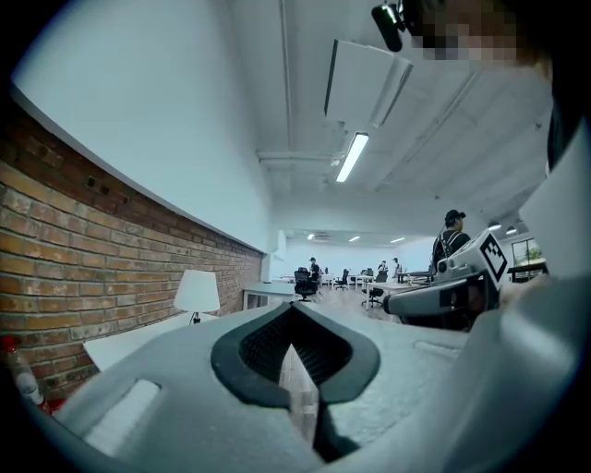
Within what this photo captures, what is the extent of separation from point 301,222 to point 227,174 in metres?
2.47

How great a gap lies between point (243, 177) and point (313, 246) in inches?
174.76

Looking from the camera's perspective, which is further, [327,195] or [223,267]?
[327,195]

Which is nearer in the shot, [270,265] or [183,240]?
[183,240]

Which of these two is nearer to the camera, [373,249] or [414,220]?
[414,220]

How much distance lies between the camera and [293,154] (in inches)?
75.42

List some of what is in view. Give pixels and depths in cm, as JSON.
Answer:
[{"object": "lamp", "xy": [197, 292], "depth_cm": 50.1}]

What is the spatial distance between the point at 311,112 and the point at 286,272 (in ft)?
16.50

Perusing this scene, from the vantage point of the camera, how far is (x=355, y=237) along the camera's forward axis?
5.13 meters

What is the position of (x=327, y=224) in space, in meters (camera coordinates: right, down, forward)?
(0.825, -0.286, 3.464)

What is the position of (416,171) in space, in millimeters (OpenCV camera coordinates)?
(3056, -1615, 2670)

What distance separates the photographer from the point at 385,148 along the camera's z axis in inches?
87.40

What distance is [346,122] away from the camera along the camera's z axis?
52.82 inches

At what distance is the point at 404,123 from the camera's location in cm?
156.0

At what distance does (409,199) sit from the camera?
3.49 meters

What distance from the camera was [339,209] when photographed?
11.570ft

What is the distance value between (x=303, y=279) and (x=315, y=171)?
3.14 metres

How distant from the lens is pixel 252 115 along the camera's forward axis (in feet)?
4.81
